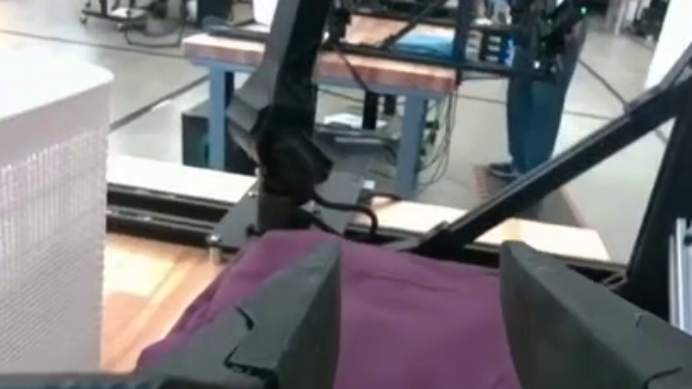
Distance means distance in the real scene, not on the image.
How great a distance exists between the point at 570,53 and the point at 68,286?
1629mm

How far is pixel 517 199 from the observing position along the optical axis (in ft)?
1.655

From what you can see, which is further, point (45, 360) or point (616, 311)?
point (45, 360)

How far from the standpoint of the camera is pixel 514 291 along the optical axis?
10.4 cm

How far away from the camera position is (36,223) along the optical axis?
327 millimetres

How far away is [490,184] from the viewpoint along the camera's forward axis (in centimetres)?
290.8

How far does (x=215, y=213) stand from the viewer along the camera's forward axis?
0.627 m

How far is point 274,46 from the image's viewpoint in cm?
50.9

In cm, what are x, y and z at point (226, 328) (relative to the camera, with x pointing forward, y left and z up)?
(7.1, 1.5, -1.7)

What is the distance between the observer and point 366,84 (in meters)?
1.594

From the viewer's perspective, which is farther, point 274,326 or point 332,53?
point 332,53

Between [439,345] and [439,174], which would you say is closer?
[439,345]

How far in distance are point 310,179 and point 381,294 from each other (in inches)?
5.99

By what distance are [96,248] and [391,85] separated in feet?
4.201

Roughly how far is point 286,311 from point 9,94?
1.154ft

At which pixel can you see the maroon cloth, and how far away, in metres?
(410, 321), 0.402 metres

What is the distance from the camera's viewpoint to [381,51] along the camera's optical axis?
1.621 m

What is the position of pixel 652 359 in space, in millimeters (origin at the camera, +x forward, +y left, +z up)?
(62, -35, -19)
